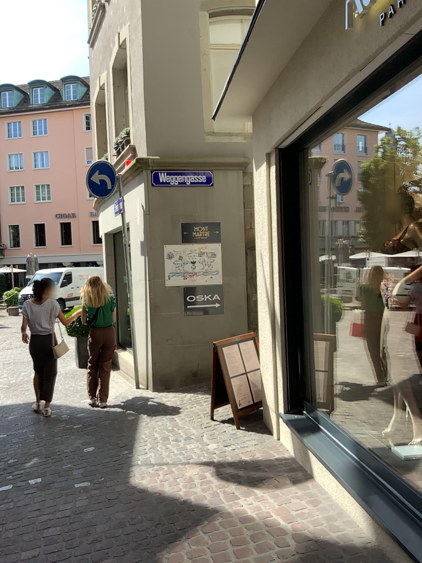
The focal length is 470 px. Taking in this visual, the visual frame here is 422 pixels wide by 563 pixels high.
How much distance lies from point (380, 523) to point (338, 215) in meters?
2.35

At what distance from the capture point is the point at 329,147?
390 cm

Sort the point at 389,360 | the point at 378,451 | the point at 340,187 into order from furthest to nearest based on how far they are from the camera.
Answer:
the point at 340,187
the point at 389,360
the point at 378,451

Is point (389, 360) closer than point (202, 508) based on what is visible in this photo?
No

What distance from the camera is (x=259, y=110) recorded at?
4.44 meters

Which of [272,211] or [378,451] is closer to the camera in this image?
[378,451]

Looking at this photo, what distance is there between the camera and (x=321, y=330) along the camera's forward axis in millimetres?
3951

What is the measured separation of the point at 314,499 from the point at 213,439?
4.65 feet

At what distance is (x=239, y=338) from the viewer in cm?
485

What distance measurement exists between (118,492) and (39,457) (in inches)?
47.3

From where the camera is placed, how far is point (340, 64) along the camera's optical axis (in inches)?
97.4

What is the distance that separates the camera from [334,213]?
154 inches

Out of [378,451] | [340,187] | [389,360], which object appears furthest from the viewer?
[340,187]

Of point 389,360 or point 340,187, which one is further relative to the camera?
point 340,187

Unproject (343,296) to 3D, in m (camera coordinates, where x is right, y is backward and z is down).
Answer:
(1.10, -3.94, 0.14)

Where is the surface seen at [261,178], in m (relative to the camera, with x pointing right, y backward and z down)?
(0.45, -4.22, -0.91)

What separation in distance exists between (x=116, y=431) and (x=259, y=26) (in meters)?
3.73

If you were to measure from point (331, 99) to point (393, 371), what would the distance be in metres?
1.88

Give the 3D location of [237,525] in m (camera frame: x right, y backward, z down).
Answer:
(0.15, -2.70, 1.41)

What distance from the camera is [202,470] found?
11.5 feet

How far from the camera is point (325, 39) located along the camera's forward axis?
266 cm

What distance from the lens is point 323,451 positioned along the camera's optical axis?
10.5 feet

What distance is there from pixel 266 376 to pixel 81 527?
1996mm
